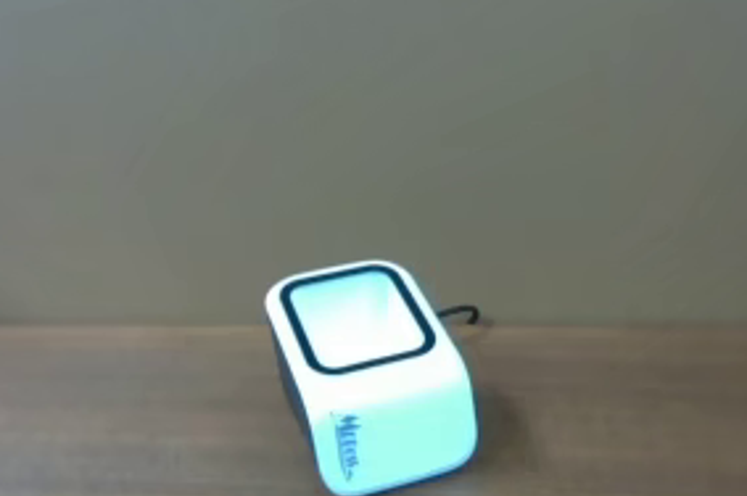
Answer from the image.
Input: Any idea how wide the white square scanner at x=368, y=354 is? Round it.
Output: I'd say 4 in.
